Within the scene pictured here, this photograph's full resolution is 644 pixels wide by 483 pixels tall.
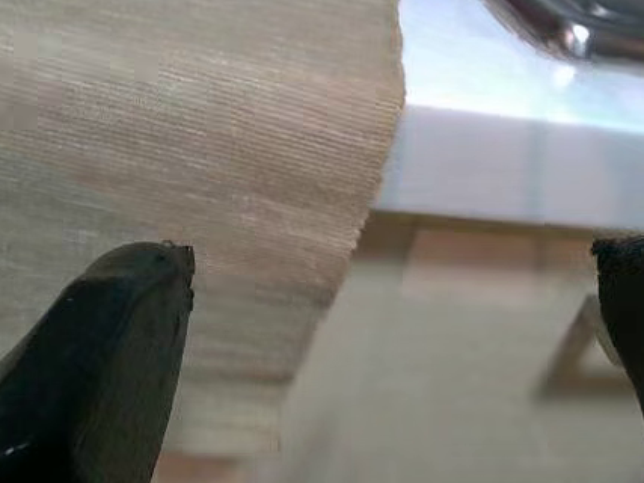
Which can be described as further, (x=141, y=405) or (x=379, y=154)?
(x=379, y=154)

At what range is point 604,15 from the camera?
0.665 ft

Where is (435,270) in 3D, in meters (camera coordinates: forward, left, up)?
(0.212, -0.040, -0.010)

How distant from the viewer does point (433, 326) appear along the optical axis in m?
0.233

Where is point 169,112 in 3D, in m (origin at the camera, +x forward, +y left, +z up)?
(0.142, 0.036, 0.030)

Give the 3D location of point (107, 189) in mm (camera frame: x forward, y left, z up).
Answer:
(152, 53, 13)

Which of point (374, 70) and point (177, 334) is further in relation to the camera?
point (374, 70)

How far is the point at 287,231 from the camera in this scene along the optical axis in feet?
0.533

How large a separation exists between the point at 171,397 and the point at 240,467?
212 mm

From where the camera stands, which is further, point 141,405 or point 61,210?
point 61,210

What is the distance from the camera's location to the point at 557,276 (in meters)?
0.218

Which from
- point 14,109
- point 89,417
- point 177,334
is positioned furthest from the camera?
point 14,109

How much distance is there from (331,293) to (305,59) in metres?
0.066

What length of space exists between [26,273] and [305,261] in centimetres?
7.3

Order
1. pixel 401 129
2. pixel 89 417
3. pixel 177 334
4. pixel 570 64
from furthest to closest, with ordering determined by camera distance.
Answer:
pixel 570 64 → pixel 401 129 → pixel 177 334 → pixel 89 417

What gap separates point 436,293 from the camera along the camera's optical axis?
0.723ft

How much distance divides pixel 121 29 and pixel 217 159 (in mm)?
42

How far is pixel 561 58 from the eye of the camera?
7.77 inches

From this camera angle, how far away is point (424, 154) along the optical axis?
0.169 meters

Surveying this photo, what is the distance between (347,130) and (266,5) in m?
0.063

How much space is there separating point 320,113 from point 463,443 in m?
0.204

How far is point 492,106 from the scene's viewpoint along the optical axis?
16.2 cm

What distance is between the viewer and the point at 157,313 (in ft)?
0.271
